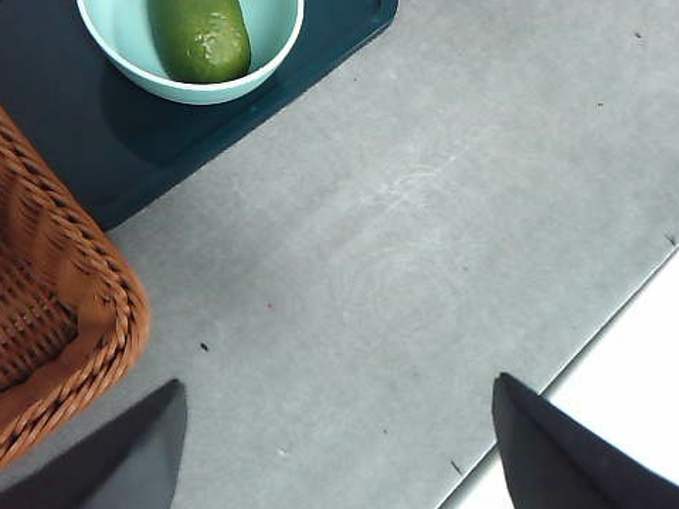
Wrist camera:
**Question:** Please estimate how far the olive-green avocado at [200, 19] lies from the light teal bowl at [115, 19]. In mm, please. No need to be exact.
**Answer:** Roughly 53 millimetres.

**Question:** How distant is point [562, 143] from the dark tray at [50, 112], in mm? No need to be exact.
**Answer:** It's about 332 millimetres.

**Question:** How far is it from point [148, 143] over to point [206, 88], in mm? No need to be exact.
**Answer:** I'd say 64 millimetres.

**Question:** how far between point [546, 308] and point [44, 46]
In mm, please. No need to be exact.
**Answer:** I'd say 348 millimetres.

**Question:** What's the distance to the light teal bowl at [115, 19] from the camera position, in mm? No need to be exact.
**Answer:** Its depth is about 374 millimetres.

**Question:** How far would I have to move to get from point [359, 277] to point [635, 413] in a straight line, in mm? No need to be exact.
**Answer:** Close to 194 millimetres.

**Question:** Camera-to-dark tray at [50, 112] range, in mm? No need to be exact.
**Answer:** 375 millimetres, roughly.

**Question:** Work out whether point [44, 46] or point [562, 143] is the more distant one.
**Answer:** My answer is point [562, 143].

